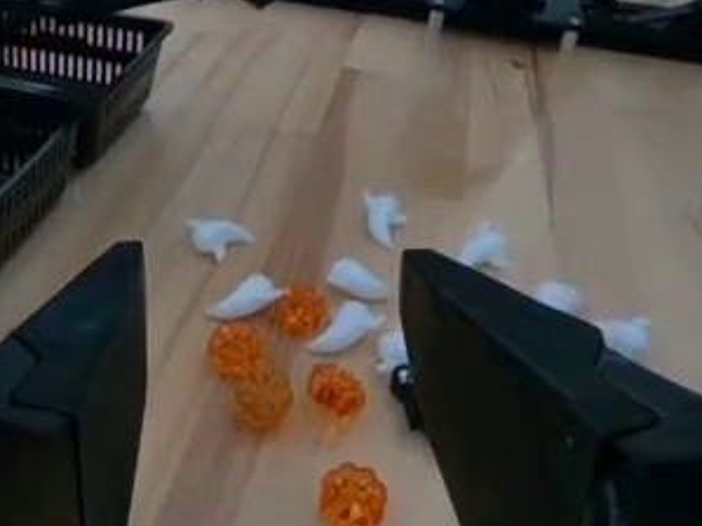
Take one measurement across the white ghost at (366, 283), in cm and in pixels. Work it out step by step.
Physical size: about 2.8 cm
Edge pixels: (331, 266), (386, 294)
Size in pixels = sqrt((386 - 331)^2 + (294 - 266)^2) = 62 px
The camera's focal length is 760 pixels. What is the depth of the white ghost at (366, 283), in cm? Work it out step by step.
Distance from the camera = focal length * physical size / size in pixels = 760 * 2.8 / 62 = 34.3 cm
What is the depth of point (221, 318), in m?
0.33
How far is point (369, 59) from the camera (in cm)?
56.3
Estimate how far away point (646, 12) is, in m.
0.60
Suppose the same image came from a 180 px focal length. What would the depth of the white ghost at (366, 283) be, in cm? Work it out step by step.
Distance from the camera = focal length * physical size / size in pixels = 180 * 2.8 / 62 = 8.1 cm
